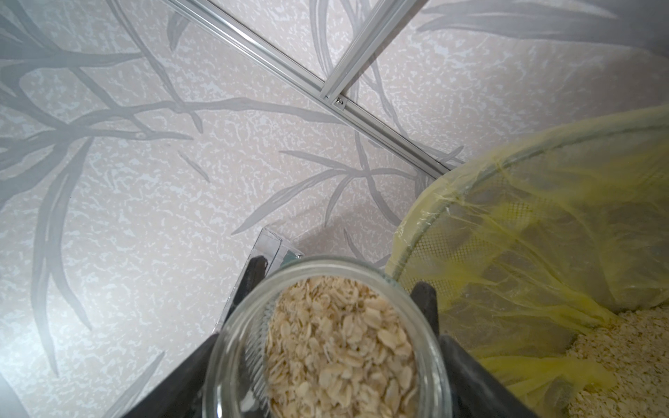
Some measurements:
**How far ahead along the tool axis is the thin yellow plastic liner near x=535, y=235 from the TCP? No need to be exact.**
About 12 cm.

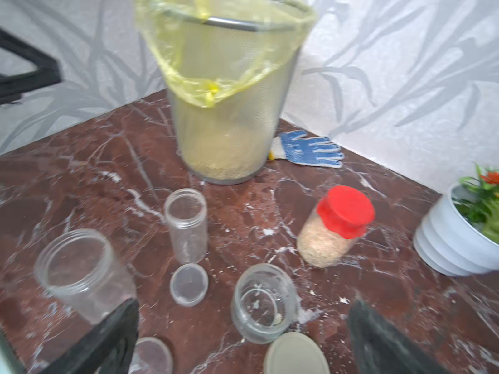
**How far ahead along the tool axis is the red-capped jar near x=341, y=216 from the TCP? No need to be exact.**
About 17 cm.

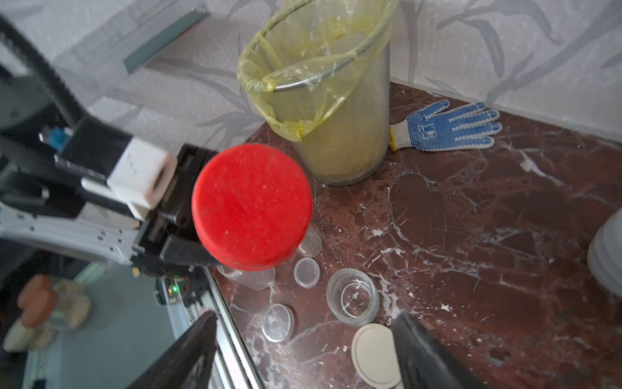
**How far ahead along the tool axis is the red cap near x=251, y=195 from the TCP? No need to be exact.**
About 4 cm.

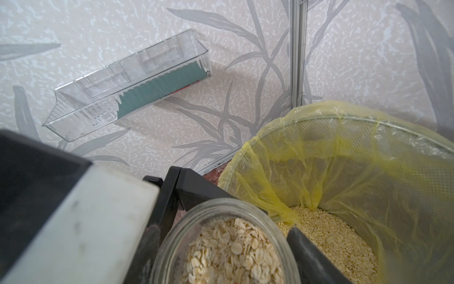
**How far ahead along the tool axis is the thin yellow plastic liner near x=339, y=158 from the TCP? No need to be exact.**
About 17 cm.

